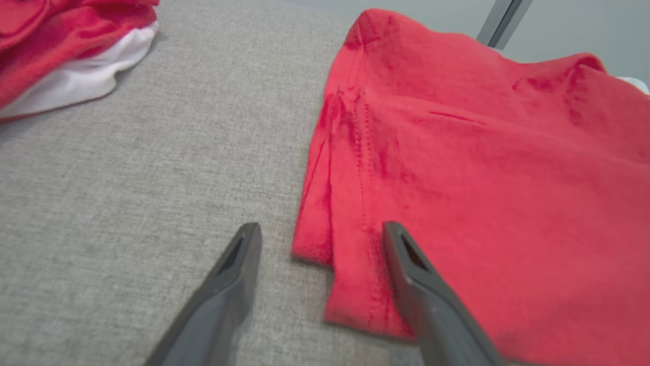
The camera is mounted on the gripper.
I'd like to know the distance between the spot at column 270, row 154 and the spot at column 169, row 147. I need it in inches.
The spot at column 169, row 147 lies at a distance from the spot at column 270, row 154 of about 1.6 inches.
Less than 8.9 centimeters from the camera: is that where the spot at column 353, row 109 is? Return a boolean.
False
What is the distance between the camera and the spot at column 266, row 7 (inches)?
The estimated depth of the spot at column 266, row 7 from the camera is 10.7 inches.
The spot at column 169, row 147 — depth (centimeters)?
The spot at column 169, row 147 appears at a camera distance of 12.7 centimeters.
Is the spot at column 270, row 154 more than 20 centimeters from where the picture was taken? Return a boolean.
False
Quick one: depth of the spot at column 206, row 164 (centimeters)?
The spot at column 206, row 164 is at a depth of 12.4 centimeters.
